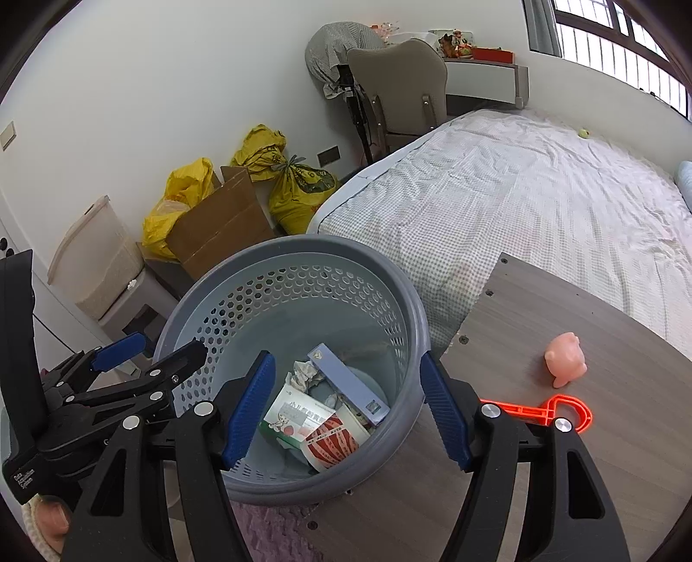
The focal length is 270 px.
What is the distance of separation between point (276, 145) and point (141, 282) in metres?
0.845

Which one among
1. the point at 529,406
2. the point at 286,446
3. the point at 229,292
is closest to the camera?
the point at 529,406

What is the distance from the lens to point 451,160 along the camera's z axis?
1.916 feet

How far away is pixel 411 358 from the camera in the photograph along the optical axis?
0.175 meters

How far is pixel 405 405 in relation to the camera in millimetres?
155

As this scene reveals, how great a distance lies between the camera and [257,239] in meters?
1.044

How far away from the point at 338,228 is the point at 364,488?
435 millimetres

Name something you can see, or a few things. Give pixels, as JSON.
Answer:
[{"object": "table", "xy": [606, 432]}]

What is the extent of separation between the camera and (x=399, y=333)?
0.240m

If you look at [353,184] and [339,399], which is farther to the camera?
[353,184]

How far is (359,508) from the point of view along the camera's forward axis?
0.136 m

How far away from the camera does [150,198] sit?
85.2 centimetres

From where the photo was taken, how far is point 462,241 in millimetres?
399

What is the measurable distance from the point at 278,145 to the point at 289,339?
106.9 centimetres

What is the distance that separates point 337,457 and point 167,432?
0.864ft

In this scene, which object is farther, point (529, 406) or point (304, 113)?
point (304, 113)

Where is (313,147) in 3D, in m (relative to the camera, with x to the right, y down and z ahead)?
(-0.194, -0.854, 1.358)

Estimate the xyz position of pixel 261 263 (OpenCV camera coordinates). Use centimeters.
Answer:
(-10.1, -3.7, 30.4)
